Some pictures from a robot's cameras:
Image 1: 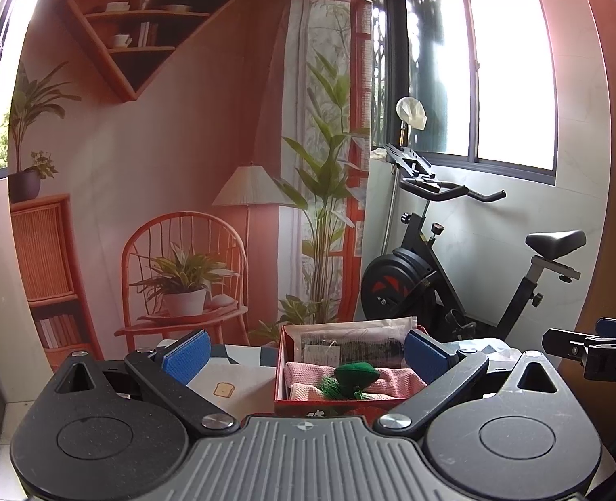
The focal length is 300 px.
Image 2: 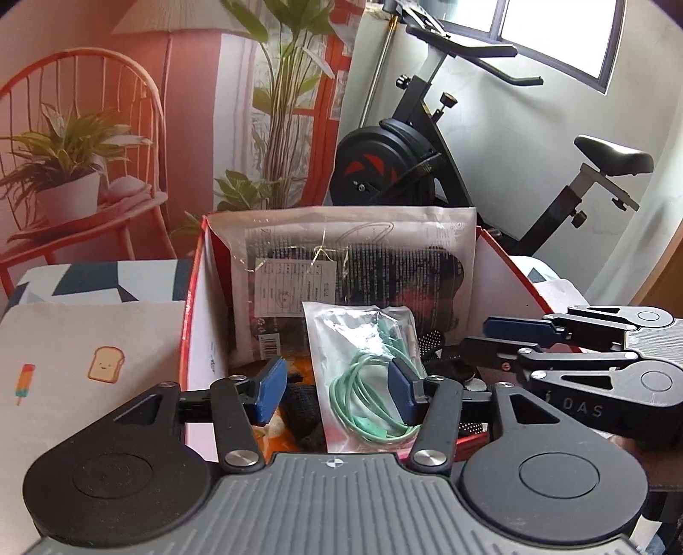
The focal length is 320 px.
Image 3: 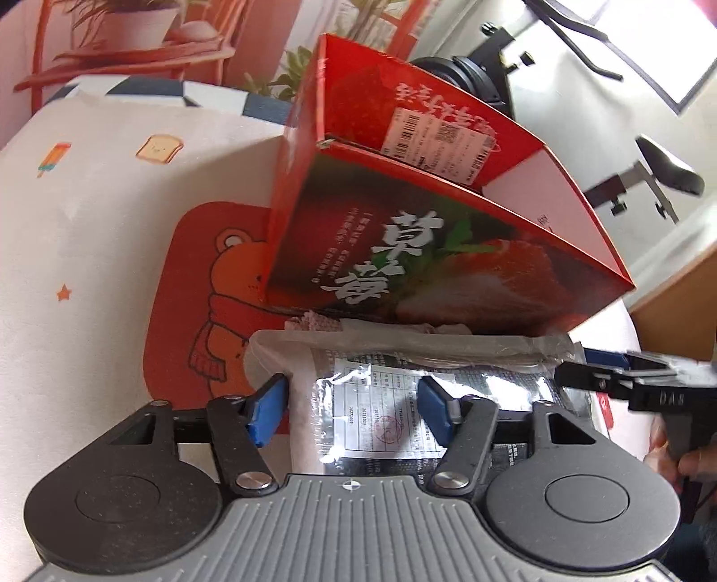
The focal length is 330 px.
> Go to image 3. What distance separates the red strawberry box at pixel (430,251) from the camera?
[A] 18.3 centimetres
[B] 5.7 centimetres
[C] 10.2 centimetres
[A]
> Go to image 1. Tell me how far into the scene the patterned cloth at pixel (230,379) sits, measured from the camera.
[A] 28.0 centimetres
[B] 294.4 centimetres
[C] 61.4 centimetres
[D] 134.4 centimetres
[C]
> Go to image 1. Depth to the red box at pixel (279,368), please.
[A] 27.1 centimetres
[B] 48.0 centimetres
[B]
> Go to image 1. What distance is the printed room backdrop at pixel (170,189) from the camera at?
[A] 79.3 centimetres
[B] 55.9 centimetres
[A]
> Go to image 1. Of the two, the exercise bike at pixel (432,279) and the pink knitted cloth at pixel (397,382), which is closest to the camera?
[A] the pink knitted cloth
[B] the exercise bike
[A]
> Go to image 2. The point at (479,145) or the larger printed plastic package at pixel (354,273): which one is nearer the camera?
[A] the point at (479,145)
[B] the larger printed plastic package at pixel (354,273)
[B]
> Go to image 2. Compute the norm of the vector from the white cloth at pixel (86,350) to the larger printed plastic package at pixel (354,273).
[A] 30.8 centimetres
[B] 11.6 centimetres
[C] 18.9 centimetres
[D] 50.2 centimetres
[A]
